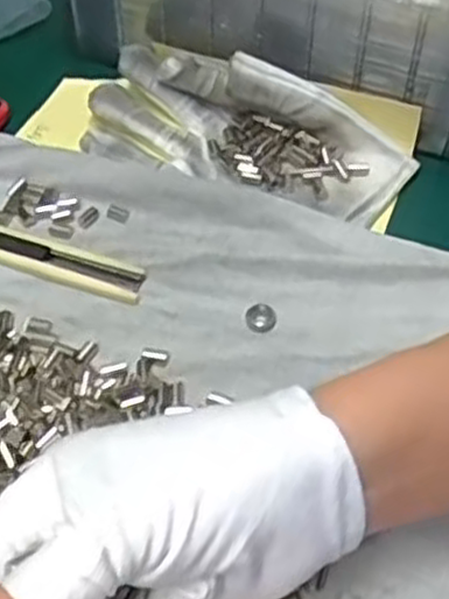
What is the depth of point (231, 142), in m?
0.41
